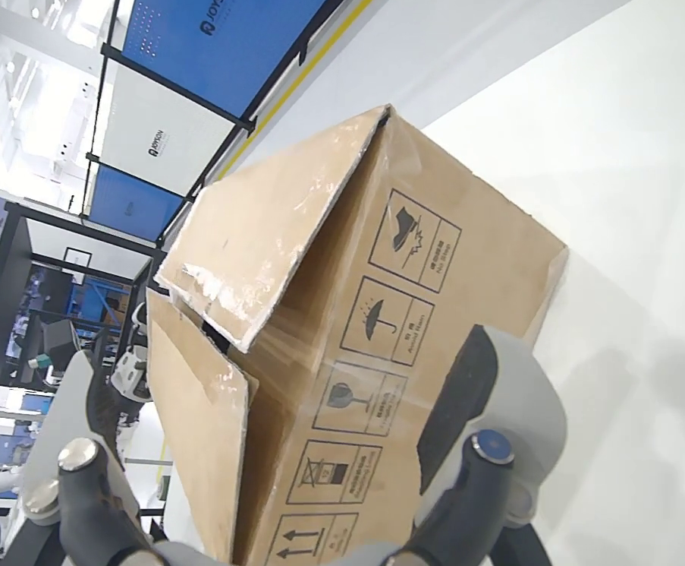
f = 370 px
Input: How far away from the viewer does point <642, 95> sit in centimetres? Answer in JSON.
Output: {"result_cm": 24.2}
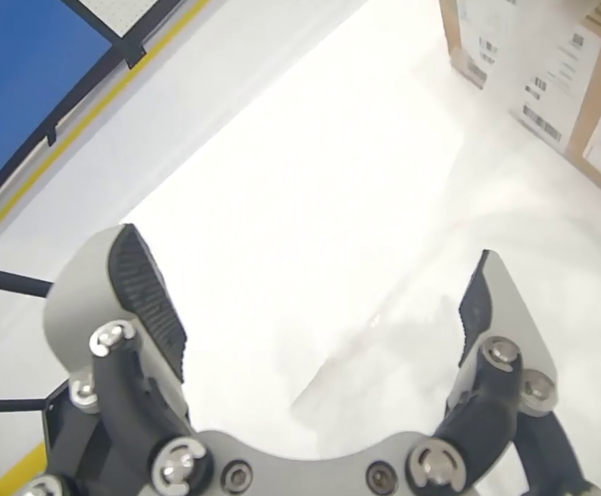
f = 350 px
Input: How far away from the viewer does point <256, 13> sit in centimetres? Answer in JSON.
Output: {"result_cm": 158.7}
